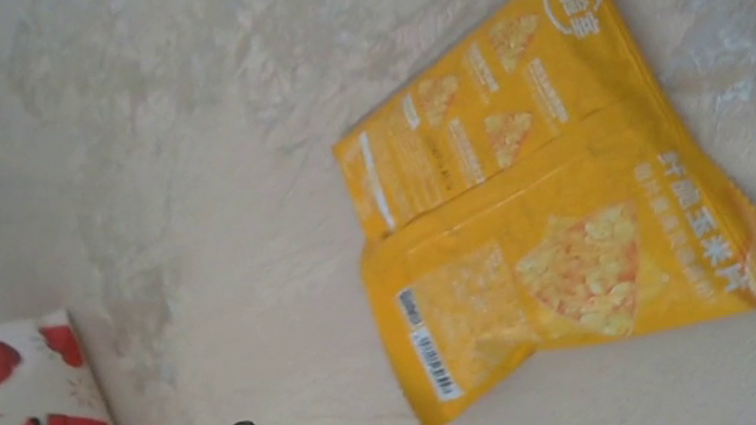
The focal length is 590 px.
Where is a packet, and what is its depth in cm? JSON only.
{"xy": [591, 231], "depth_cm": 18.9}
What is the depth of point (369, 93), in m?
0.26
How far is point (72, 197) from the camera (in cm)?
41.0
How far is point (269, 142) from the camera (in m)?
0.30
